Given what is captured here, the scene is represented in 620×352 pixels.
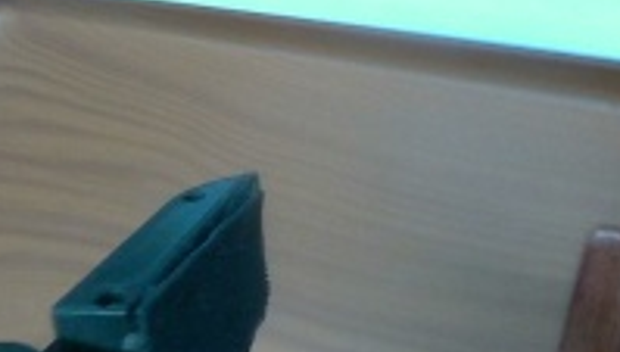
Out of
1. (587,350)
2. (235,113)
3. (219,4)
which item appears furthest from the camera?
(219,4)

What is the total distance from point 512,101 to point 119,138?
0.143m

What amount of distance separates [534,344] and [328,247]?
0.066 m

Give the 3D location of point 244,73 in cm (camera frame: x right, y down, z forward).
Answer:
(-2.1, -3.5, 24.3)

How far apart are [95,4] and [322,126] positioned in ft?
0.409

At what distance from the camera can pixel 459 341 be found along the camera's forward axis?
0.167 meters

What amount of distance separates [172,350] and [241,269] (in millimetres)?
19

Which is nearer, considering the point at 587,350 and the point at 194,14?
the point at 587,350

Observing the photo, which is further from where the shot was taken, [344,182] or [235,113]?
[235,113]

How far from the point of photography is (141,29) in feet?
0.913

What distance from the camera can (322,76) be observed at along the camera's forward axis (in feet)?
0.740

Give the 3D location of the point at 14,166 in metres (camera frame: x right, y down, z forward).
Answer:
(-0.109, -0.003, 0.280)

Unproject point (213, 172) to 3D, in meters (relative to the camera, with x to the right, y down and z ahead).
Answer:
(-0.030, -0.001, 0.231)

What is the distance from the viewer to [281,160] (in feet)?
0.719

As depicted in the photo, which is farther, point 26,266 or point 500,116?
point 26,266

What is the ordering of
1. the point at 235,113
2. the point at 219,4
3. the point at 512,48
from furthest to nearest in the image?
the point at 219,4 → the point at 235,113 → the point at 512,48

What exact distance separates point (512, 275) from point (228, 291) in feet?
0.330

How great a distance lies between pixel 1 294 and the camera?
253 mm

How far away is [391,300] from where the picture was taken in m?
0.181

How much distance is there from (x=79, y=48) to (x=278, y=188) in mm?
125

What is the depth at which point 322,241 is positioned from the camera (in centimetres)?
19.9

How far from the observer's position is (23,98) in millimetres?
296

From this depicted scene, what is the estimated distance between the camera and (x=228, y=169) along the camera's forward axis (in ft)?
0.748
